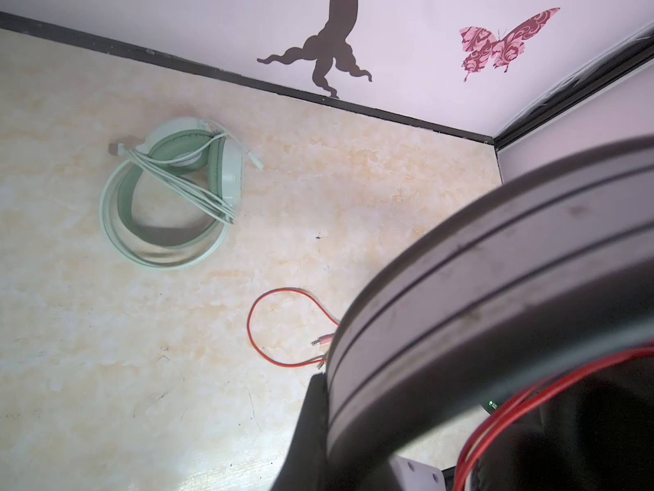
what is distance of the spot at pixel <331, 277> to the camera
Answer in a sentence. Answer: The spot at pixel <331, 277> lies at roughly 53 centimeters from the camera.
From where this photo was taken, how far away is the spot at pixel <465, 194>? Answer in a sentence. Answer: The spot at pixel <465, 194> appears at a camera distance of 71 centimeters.
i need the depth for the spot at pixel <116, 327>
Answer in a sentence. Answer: The camera sees the spot at pixel <116, 327> at a depth of 40 centimeters.
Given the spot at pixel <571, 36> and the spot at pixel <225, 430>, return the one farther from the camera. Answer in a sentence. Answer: In terms of distance to the camera, between the spot at pixel <571, 36> and the spot at pixel <225, 430> the larger belongs to the spot at pixel <571, 36>.
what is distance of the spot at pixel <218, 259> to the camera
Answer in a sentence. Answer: Relative to the camera, the spot at pixel <218, 259> sits at a depth of 46 centimeters.
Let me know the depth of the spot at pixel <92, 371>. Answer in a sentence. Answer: From the look of it, the spot at pixel <92, 371> is 38 centimeters from the camera.
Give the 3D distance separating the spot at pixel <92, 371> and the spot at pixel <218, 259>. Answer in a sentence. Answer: The vector from the spot at pixel <92, 371> to the spot at pixel <218, 259> has a length of 21 centimeters.
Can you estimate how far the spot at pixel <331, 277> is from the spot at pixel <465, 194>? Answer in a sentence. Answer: The spot at pixel <331, 277> lies at a distance from the spot at pixel <465, 194> of about 44 centimeters.
